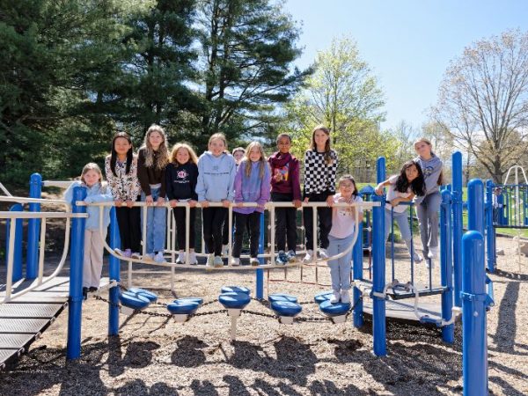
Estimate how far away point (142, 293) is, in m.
5.230
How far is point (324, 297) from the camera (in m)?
5.016
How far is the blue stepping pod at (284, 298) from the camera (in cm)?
505.5
